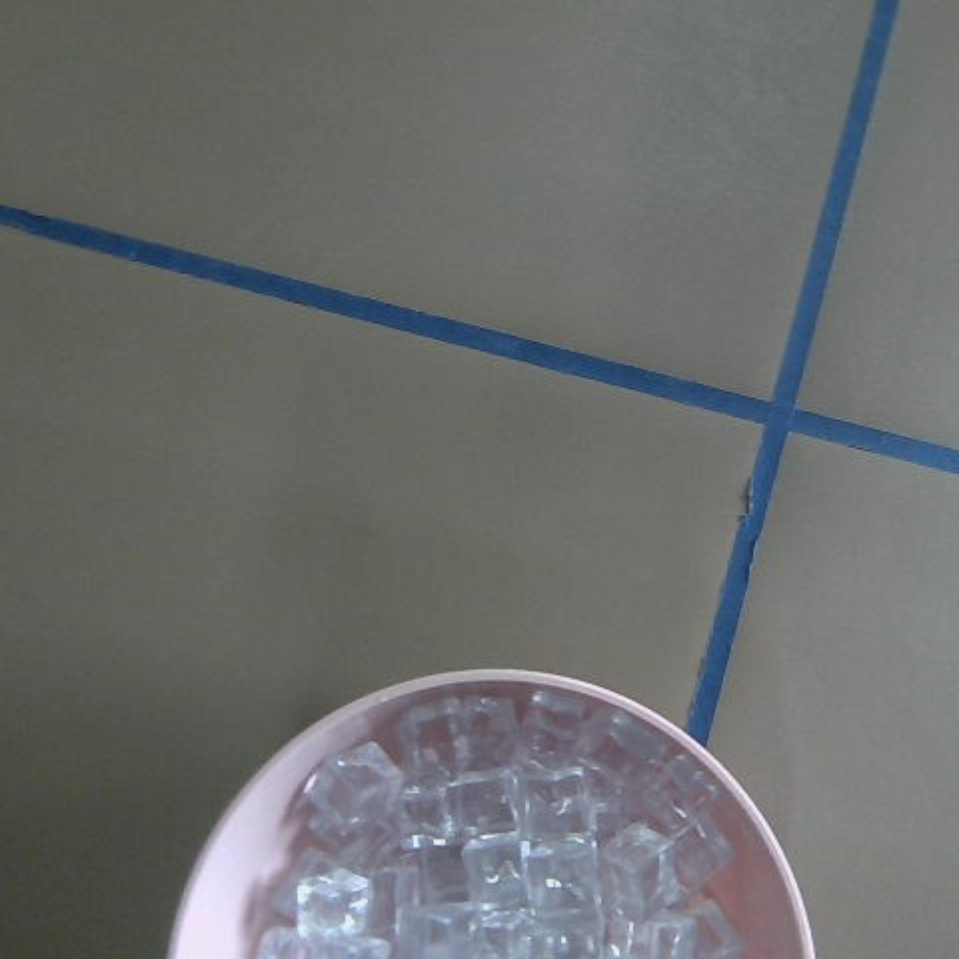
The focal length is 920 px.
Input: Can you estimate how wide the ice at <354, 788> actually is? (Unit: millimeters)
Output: Approx. 30 mm.
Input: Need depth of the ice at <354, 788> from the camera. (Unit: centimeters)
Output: Approx. 33 cm.
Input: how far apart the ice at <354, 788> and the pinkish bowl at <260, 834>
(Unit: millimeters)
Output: Approx. 34 mm.
